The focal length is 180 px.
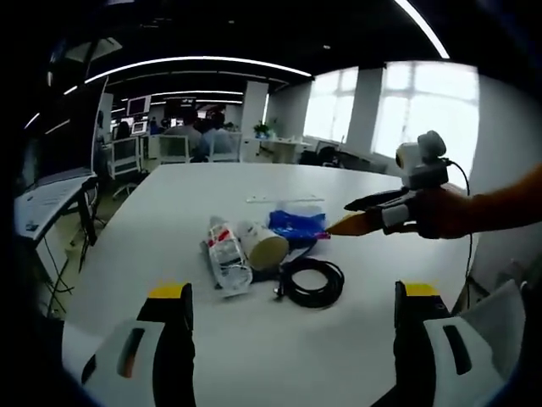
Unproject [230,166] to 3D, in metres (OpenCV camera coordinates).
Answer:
(-0.323, -0.241, 0.955)

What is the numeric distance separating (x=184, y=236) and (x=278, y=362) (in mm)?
313

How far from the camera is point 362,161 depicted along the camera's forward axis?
2409mm

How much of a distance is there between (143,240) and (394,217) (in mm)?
464

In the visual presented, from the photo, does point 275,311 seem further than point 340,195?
No

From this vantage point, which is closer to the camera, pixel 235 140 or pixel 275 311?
pixel 275 311

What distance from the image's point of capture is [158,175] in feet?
2.24

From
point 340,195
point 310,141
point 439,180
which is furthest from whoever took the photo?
point 310,141

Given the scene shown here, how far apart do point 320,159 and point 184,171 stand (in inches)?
92.86

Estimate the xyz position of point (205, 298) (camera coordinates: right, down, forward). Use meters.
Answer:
(-0.125, 0.134, 0.225)

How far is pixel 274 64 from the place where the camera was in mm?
3215

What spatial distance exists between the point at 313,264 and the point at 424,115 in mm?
2781

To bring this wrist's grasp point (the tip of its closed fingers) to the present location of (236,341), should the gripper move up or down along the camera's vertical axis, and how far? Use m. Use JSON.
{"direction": "down", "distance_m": 0.117}

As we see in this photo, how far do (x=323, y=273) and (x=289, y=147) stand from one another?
364.1cm

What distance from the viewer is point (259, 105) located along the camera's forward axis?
202.65 inches

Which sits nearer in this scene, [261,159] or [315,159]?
[315,159]

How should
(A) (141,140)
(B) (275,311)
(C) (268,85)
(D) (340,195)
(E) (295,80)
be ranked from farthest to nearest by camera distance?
(C) (268,85) → (E) (295,80) → (A) (141,140) → (D) (340,195) → (B) (275,311)

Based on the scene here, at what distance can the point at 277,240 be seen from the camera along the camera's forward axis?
28.2 centimetres

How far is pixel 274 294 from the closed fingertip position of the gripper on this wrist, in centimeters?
16.1

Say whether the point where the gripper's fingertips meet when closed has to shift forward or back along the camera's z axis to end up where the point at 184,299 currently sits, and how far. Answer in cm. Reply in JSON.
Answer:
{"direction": "back", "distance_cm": 4.6}

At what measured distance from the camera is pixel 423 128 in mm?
1810

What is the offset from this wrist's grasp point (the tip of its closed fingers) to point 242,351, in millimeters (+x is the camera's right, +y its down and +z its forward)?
(-53, 124, 40)

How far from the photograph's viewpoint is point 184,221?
0.40m

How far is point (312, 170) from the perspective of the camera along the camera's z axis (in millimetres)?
1131

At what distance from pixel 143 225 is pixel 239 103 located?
6548 millimetres

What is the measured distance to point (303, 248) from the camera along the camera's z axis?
1.181ft

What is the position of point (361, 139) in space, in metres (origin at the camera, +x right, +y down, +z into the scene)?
(1.322, -1.264, 2.881)
